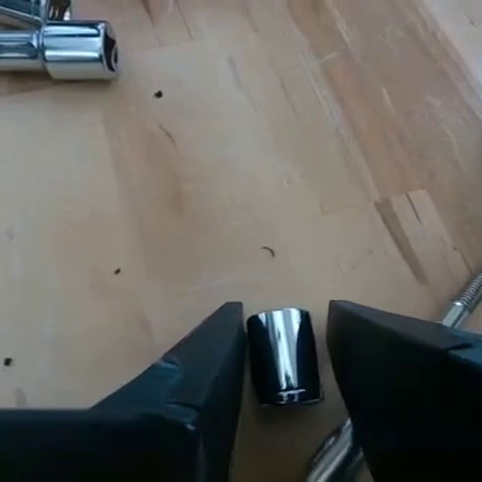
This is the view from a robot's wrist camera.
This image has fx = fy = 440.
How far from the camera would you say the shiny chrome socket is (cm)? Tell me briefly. Roughly 9.7 cm.
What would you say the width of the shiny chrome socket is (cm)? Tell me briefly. About 1.5 cm across.
